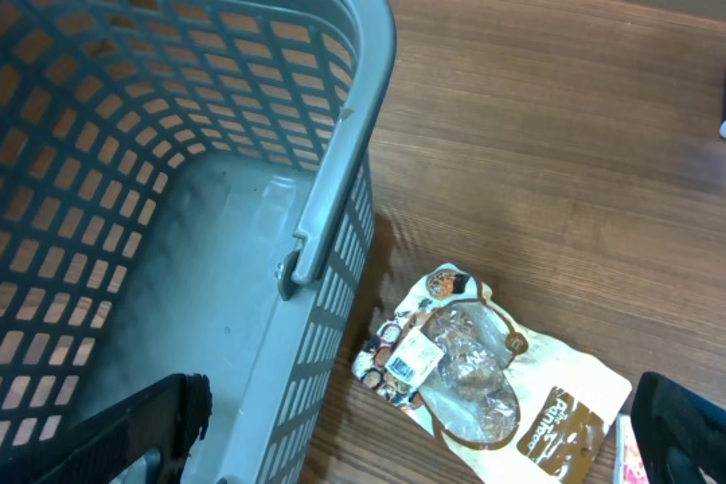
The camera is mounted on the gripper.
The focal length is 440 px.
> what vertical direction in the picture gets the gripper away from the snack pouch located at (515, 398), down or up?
Up
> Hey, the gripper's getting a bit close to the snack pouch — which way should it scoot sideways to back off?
Left
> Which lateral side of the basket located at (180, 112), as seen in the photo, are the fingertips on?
Right
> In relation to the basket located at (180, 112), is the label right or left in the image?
Right
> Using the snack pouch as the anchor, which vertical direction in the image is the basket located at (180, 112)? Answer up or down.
Up
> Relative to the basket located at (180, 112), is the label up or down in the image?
Down
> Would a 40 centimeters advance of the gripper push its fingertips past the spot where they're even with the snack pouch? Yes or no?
Yes
